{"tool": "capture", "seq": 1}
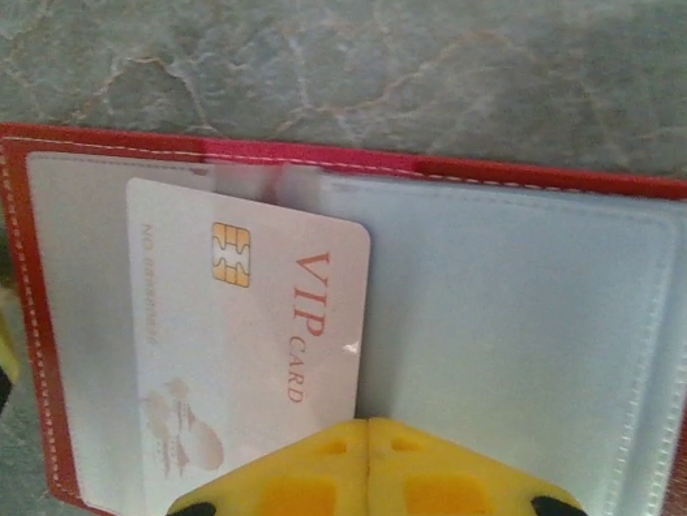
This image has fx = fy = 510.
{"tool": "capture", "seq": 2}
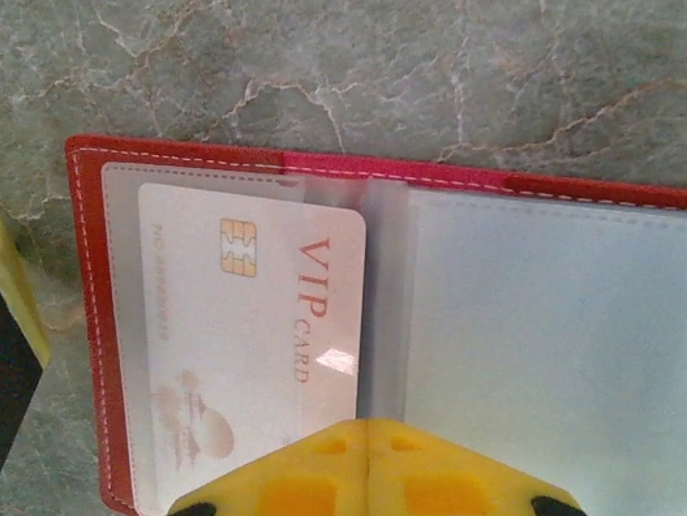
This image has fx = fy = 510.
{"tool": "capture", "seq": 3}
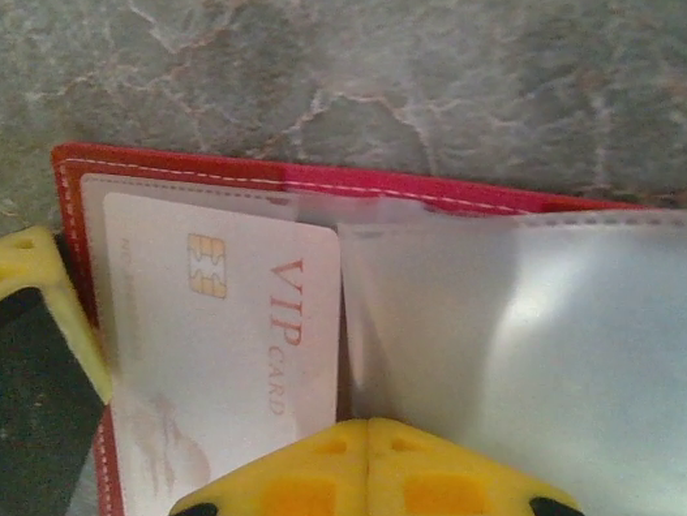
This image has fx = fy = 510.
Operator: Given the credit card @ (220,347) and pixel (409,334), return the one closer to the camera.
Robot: pixel (409,334)
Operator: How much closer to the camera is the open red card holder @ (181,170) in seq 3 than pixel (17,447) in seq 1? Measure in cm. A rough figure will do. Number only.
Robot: 7
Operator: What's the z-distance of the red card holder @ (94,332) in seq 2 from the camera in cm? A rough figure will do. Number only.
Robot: 14
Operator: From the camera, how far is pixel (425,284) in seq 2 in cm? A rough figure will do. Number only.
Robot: 10
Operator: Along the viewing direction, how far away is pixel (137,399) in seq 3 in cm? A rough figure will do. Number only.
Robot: 12
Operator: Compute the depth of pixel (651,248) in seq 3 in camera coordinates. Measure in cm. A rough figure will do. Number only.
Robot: 7
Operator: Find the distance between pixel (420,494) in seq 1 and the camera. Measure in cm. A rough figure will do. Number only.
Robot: 7
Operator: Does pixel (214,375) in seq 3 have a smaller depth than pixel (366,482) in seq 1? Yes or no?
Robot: no
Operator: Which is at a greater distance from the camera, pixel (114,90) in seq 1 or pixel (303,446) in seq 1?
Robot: pixel (114,90) in seq 1
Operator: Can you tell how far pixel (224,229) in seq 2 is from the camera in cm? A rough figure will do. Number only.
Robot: 11
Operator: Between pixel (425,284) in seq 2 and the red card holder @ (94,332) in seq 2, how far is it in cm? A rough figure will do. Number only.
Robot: 9
